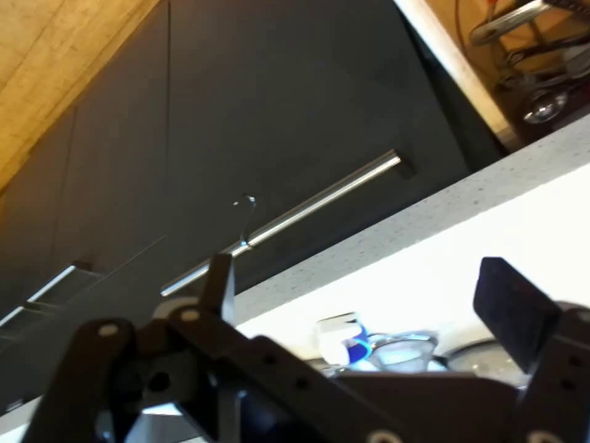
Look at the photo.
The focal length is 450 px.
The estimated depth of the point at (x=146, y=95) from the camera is 87.6 cm.
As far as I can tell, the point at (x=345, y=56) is 53.4 cm from the camera.
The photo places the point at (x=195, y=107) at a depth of 72.6 cm.
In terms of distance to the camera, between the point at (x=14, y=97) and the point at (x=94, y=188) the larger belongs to the point at (x=14, y=97).
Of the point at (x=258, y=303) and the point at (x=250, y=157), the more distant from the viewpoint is the point at (x=250, y=157).
